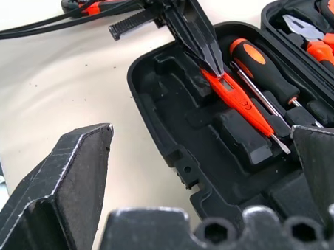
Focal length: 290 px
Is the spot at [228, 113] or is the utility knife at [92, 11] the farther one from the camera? The utility knife at [92, 11].
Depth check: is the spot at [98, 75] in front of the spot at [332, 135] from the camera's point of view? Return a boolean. False
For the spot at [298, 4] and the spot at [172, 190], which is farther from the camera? The spot at [298, 4].
